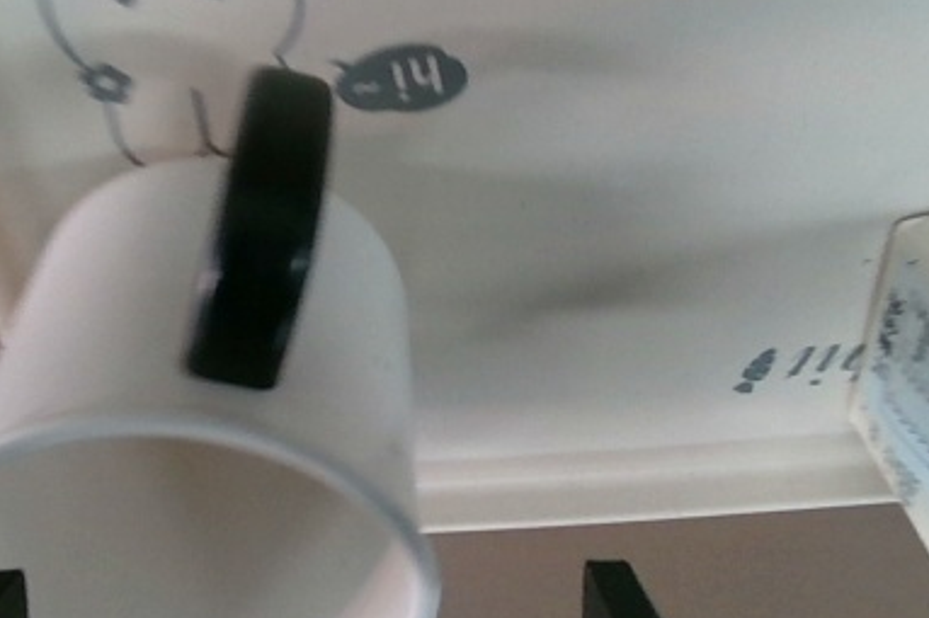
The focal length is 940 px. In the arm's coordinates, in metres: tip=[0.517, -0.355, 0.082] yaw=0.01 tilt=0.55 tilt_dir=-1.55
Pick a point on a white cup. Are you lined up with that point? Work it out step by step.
White cup: pixel (214, 541)
Spot straight below the gripper: (326, 275)
Offset right in the picture ≈ -0.026 m
Offset up in the picture ≈ -0.039 m
Picture right, in the arm's axes = (cos(yaw), sin(yaw)) = (cos(0.01), sin(0.01)) = (1.000, 0.010)
Picture up, in the arm's axes = (-sin(yaw), cos(yaw)) = (-0.010, 1.000)
Move = offset right · picture right + offset up · picture up = -0.026 · (1.000, 0.010) + (-0.039) · (-0.010, 1.000) = (-0.026, -0.039) m
New position = tip + move = (0.517, -0.355) + (-0.026, -0.039) = (0.491, -0.394) m
Distance to move = √((-0.026)² + (-0.039)²) = 0.047 m
Lined up (within 0.02 m)? 0.047 ≥ 0.02, so no
